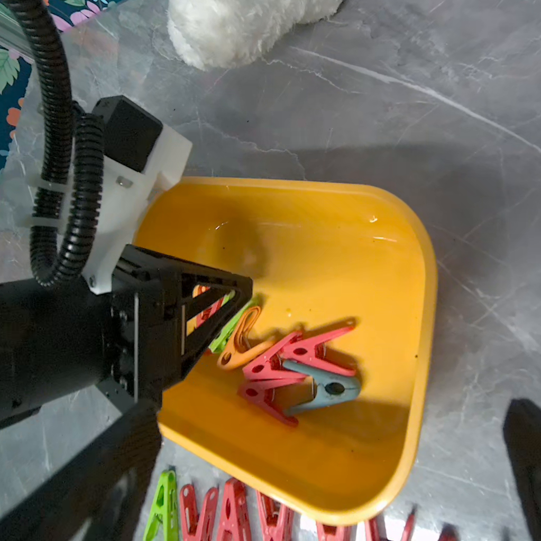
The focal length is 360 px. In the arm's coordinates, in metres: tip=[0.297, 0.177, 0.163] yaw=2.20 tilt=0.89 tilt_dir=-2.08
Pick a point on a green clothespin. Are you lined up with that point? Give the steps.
Green clothespin: pixel (164, 508)
Where the gripper would land, going straight down: (434, 378)
Error right in the picture ~ -0.216 m
Error up in the picture ~ -0.099 m
Picture right, in the arm's axes = (cos(yaw), sin(yaw)) = (cos(2.20), sin(2.20)) = (-0.589, 0.808)
Picture up, in the arm's axes = (-sin(yaw), cos(yaw)) = (-0.808, -0.589)
Move = error right * picture right + error up * picture up = -0.216 * (-0.589, 0.808) + (-0.099) * (-0.808, -0.589) = (0.207, -0.116) m
Goal = tip + move = (0.297, 0.177) + (0.207, -0.116) = (0.504, 0.061) m
Distance to move = sqrt(0.207**2 + (-0.116)**2) = 0.237 m
Lined up (within 0.02 m)? 0.237 >= 0.02, so no
